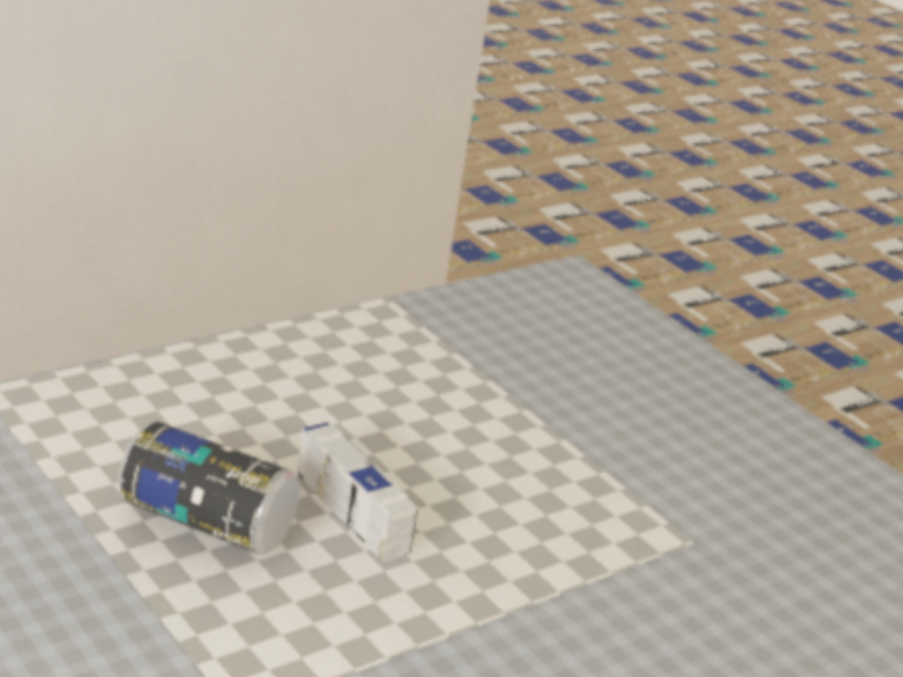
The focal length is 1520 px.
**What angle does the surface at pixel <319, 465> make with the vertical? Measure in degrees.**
0

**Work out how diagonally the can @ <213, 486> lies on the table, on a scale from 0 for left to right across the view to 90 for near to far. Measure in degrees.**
23

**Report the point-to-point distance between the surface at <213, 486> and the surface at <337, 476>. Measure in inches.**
4

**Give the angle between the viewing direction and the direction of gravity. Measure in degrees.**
61

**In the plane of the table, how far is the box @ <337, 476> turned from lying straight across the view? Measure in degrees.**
54

